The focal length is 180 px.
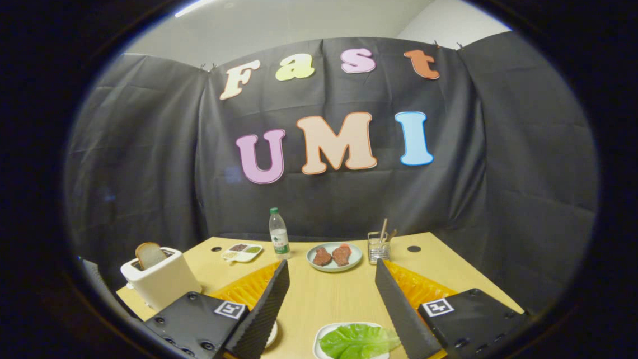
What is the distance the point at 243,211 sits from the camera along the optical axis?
99.1 centimetres

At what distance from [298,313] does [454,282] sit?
461 millimetres

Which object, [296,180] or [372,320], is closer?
[372,320]

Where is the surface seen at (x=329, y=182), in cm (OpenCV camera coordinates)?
(5.3, 1.4, 90.5)

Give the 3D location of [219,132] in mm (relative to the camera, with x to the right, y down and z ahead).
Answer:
(-630, -346, 1008)

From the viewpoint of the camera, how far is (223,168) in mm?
998

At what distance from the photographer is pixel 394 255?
24.24 inches

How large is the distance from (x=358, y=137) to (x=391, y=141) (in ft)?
0.541

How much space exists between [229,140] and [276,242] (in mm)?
755

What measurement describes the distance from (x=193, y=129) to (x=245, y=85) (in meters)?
0.471

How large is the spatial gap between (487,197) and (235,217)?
1468mm

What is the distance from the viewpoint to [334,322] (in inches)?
11.55

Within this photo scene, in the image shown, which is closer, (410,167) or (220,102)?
(410,167)

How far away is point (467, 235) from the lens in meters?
0.735

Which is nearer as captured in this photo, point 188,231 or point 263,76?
point 188,231

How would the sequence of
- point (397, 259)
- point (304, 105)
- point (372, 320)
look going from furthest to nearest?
point (304, 105), point (397, 259), point (372, 320)

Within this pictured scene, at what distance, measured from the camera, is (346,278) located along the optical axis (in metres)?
0.497

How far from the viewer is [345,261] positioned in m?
0.573

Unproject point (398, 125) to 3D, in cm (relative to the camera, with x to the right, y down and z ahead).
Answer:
(39.0, -31.8, 82.3)

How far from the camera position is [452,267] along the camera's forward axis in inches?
17.12

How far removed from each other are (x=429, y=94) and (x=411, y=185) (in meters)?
0.605

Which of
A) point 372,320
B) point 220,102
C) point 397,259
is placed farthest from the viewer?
point 220,102

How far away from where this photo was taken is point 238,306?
6.3 centimetres
